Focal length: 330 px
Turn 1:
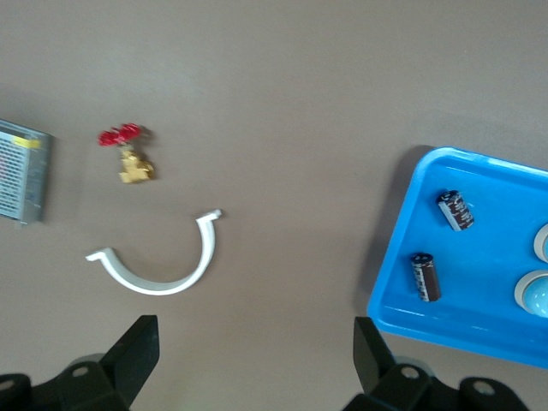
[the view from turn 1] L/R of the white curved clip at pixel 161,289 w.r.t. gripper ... Left.
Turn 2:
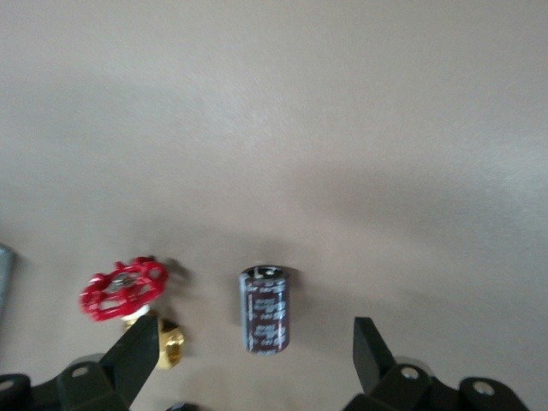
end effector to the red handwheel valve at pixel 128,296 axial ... 3 centimeters.
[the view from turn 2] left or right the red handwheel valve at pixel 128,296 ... Left.
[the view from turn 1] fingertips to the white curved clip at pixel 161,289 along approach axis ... 31 centimeters.
